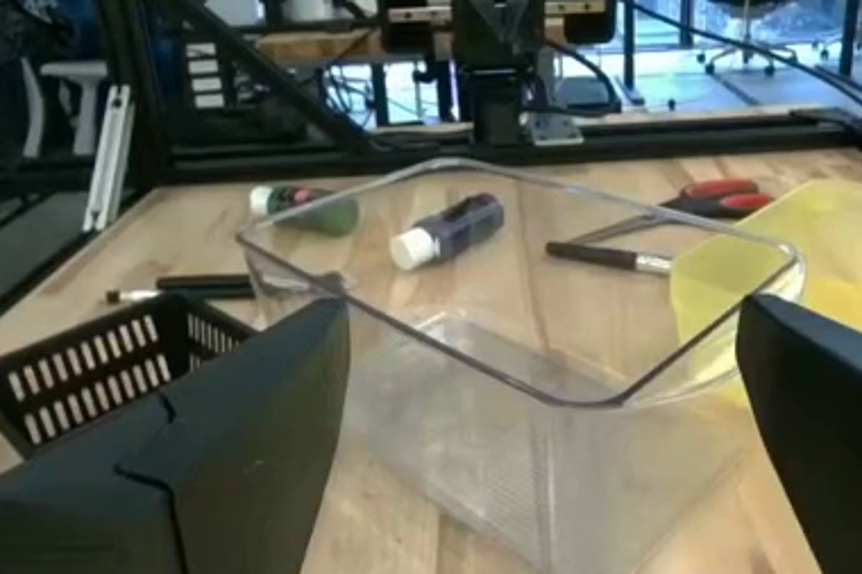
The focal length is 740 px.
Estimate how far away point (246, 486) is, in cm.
7.2
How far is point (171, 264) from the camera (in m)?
0.581
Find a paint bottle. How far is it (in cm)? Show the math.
Position in the image: (457, 228)
Edge pixels: (393, 259), (501, 207)
Size in pixels = √((501 - 393)² + (259 - 207)²) = 120 px
Actual size ≈ 8.9 cm
Depth = focal length × actual size / size in pixels = 740 × 8.9 / 120 = 54.9 cm
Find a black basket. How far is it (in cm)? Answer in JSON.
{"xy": [44, 389], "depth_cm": 36.9}
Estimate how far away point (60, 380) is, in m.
0.375
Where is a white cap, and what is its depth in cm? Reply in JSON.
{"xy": [411, 246], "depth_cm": 53.8}
